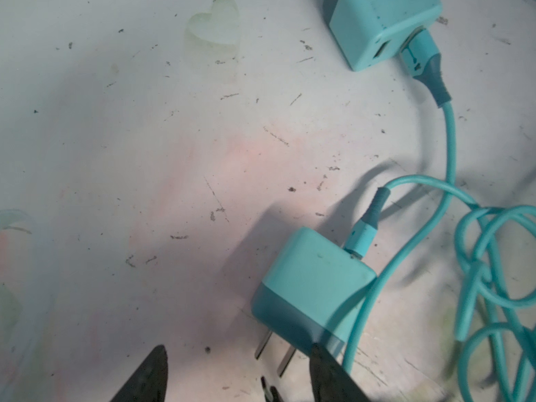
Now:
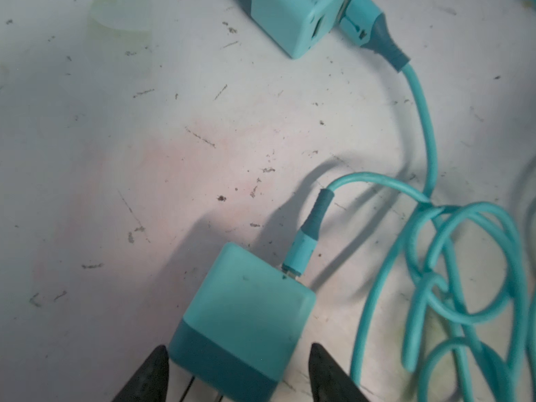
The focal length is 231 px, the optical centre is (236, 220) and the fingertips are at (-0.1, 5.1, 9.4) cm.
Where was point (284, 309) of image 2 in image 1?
[351, 283]
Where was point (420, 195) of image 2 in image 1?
[468, 197]
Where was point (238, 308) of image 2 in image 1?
[315, 277]
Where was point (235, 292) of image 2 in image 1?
[313, 264]
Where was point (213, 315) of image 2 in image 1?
[291, 283]
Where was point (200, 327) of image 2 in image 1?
[280, 291]
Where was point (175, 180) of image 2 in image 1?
[253, 171]
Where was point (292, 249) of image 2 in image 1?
[353, 237]
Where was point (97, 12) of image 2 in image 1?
[194, 27]
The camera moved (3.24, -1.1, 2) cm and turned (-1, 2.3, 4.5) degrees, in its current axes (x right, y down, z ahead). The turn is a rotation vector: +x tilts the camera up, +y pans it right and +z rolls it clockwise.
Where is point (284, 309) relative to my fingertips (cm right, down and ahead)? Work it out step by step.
Match in image 1: (351, 283)
Lens distortion: small
Corrected for the turn = (351, 283) rotated by (1, -2.3, -4.5) degrees = (343, 269)
Disparity in x = 343 - 284 = 59 px
Pixels from centre = 343 - 236 = 107 px
Depth = (focal length * move right - pixels from centre * move ahead) / disparity = (231 * 3.24 - 107 * 2) / 59 = (748.44 - 214) / 59 = 534.44 / 59 = 9.1 cm
Right of the camera ~ 1.9 cm
Down from the camera ~ 3.2 cm
From the fingertips = (right, down, depth) - fingertips = (1.9, 3.2, 9.1) - (-0.1, 5.1, 9.4) = (2.0, -1.9, -0.3) cm
Between the fingers? no
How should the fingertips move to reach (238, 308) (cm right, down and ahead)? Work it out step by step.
Match in image 1: (315, 277)
Lens distortion: small
Corrected for the turn = (315, 277) rotated by (1, -2.3, -4.5) degrees = (308, 266)
Disparity in x = 308 - 238 = 70 px
Pixels from centre = 308 - 236 = 72 px
Depth = (focal length * move right - pixels from centre * move ahead) / disparity = (231 * 3.24 - 72 * 2) / 70 = (748.44 - 144) / 70 = 604.44 / 70 = 8.6 cm
Right of the camera ~ 0.1 cm
Down from the camera ~ 3.0 cm
From the fingertips = (right, down, depth) - fingertips = (0.1, 3.0, 8.6) - (-0.1, 5.1, 9.4) = (0.2, -2.1, -0.8) cm
Between the fingers? no
